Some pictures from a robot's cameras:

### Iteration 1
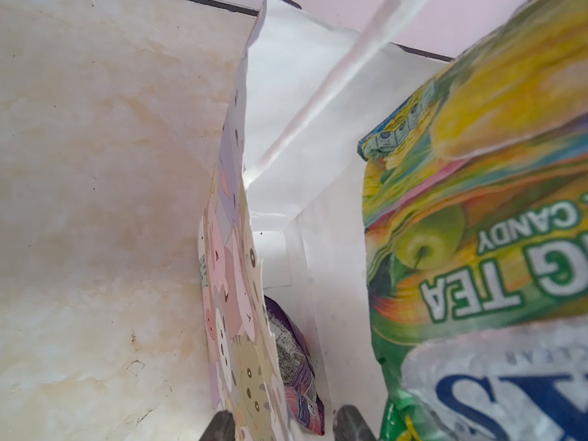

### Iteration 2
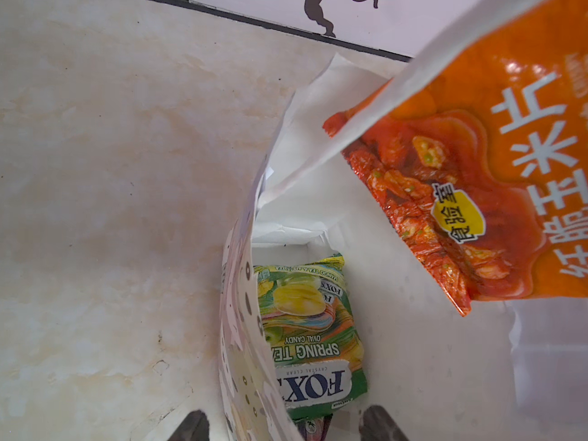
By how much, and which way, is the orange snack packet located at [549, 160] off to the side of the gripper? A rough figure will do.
Right 0.09 m
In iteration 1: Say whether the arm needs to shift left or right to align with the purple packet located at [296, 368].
Right
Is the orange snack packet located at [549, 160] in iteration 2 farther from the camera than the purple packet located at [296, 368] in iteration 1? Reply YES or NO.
NO
